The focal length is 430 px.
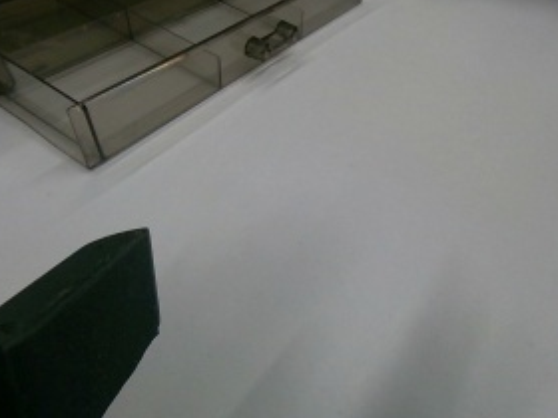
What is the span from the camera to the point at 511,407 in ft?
0.422

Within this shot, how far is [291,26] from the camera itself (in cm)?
25.2

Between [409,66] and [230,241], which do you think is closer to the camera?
[230,241]

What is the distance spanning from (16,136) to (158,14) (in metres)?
0.119

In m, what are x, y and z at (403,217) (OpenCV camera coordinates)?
(0.053, 0.004, 0.179)

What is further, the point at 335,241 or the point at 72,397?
the point at 335,241

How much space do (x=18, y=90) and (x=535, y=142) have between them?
0.807 feet

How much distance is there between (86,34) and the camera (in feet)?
0.831

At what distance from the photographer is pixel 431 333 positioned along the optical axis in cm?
14.5

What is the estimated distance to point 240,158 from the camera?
0.200 metres

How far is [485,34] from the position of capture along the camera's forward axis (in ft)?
0.945

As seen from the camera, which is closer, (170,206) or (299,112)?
(170,206)

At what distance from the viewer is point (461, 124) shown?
0.729 feet

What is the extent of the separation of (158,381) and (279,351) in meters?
0.038

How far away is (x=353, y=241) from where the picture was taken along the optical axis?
17.0cm

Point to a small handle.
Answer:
[270, 40]

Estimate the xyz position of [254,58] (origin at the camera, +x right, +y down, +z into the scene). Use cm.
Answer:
(-1.3, -8.2, 24.0)

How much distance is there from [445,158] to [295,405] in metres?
0.135
